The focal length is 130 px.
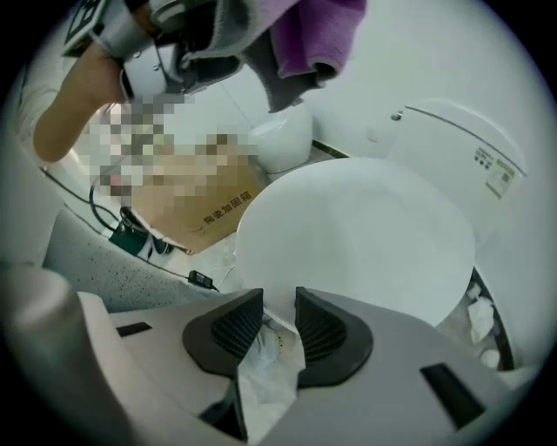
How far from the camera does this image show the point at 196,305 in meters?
0.068

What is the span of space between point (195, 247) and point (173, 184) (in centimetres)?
48.3

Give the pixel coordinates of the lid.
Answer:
(365,245)

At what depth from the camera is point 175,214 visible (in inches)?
25.75

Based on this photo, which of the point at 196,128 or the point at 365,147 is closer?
the point at 365,147

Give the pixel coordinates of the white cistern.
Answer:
(460, 147)

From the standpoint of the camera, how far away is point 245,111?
1208 mm

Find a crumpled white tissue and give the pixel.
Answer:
(265, 374)

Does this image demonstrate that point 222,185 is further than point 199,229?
No

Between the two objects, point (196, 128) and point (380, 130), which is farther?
point (196, 128)

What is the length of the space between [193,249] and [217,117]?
4.726ft

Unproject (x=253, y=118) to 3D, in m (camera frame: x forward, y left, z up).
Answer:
(1.282, 0.300, 1.244)

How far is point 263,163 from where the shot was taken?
1.178 m

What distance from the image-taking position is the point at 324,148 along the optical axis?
1236 millimetres

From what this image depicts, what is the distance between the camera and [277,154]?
107.8 cm

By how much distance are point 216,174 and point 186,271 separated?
762 millimetres

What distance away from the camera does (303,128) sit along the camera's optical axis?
3.113ft

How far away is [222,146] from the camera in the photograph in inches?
27.74

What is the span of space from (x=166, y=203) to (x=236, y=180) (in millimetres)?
418

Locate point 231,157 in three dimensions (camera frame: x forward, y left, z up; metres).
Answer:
(0.636, 0.258, 0.358)
